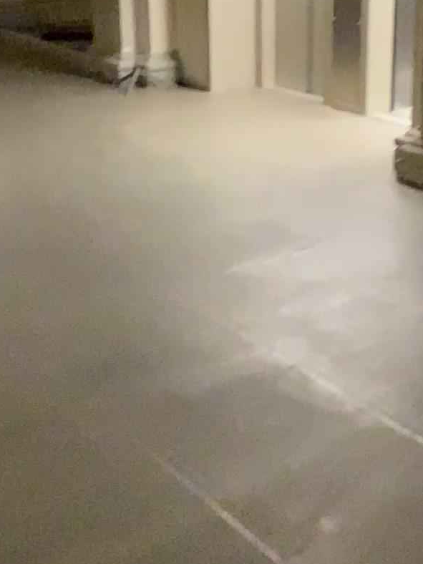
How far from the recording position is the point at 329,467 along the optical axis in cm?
341

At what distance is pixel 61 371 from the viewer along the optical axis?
4072mm

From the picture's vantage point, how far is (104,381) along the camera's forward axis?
3.99m

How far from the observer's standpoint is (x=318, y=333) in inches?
171

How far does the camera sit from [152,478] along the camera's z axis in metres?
3.37

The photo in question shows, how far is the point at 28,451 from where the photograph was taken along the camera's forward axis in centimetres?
353
